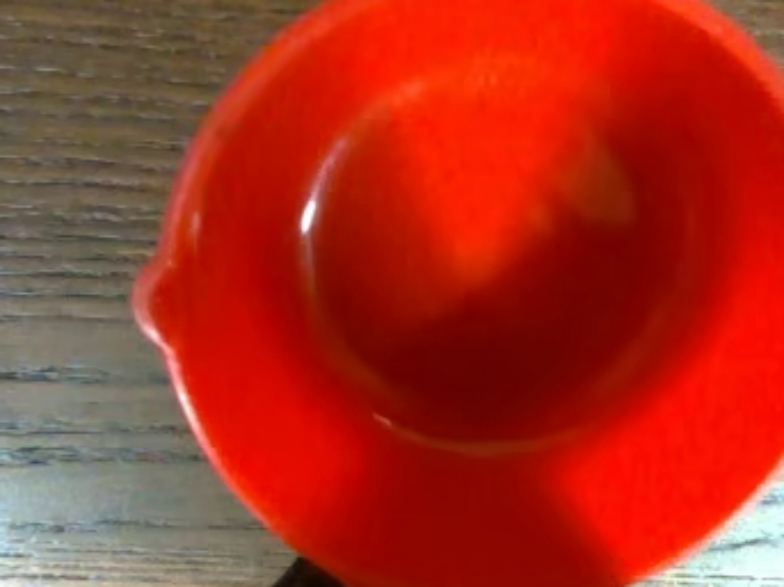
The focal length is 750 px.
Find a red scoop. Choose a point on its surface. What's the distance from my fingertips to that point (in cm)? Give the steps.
Where the fingertips would meet: at (458, 574), depth: about 9.5 cm
Red scoop: at (492, 295), depth: about 8.8 cm
Ahead = object depth - fingertip depth = 8.8 - 9.5 = -0.7 cm
Right of the fingertips: about 0.4 cm
Down from the fingertips: about -3.6 cm
Straight-line distance = sqrt(ahead^2 + right^2 + down^2) = sqrt((-0.7)^2 + 0.4^2 + (-3.6)^2) = 3.7 cm
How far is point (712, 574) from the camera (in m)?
0.105
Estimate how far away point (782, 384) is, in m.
0.075
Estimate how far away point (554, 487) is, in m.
0.085
